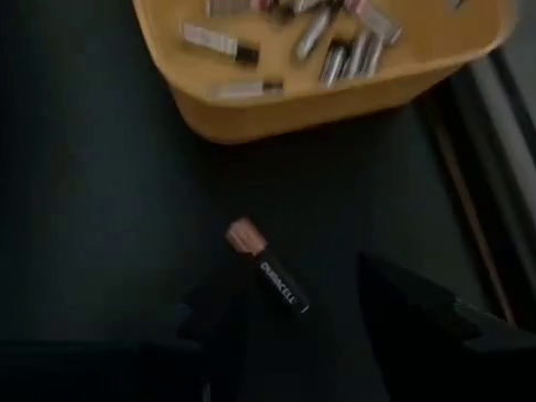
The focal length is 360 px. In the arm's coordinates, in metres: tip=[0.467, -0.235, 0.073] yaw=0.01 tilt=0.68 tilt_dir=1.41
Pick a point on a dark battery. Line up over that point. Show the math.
Dark battery: pixel (268, 269)
Spot straight below the gripper: (269, 285)
Offset right in the image: about 0.000 m
Offset up in the image: about 0.007 m
Image right, in the arm's axes = (cos(yaw), sin(yaw)) = (cos(0.01), sin(0.01)) = (1.000, 0.010)
Image up, in the arm's axes = (-sin(yaw), cos(yaw)) = (-0.010, 1.000)
Move = offset right * image right + offset up * image up = 0.000 * (1.000, 0.010) + 0.007 * (-0.010, 1.000) = (0.000, 0.007) m
Goal = tip + move = (0.467, -0.235) + (0.000, 0.007) = (0.467, -0.228) m
Length of the move = sqrt(0.000^2 + 0.007^2) = 0.007 m
Lined up already (within 0.02 m)? 0.007 < 0.02, so yes
